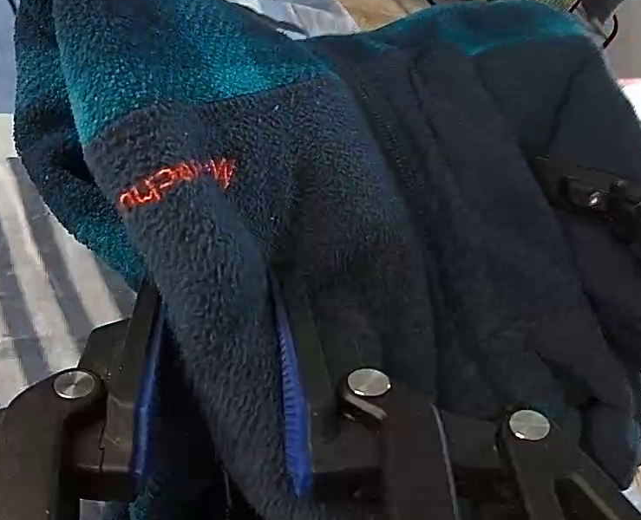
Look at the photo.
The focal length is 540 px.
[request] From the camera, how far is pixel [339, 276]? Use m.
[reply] approximately 0.120 metres
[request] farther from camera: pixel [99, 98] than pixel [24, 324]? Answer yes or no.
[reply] no
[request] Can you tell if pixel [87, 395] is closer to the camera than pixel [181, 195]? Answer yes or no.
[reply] yes
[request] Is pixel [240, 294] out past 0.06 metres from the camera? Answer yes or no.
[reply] yes
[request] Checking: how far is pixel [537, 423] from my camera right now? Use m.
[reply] approximately 0.079 metres
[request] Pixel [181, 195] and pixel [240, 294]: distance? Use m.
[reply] approximately 0.021 metres
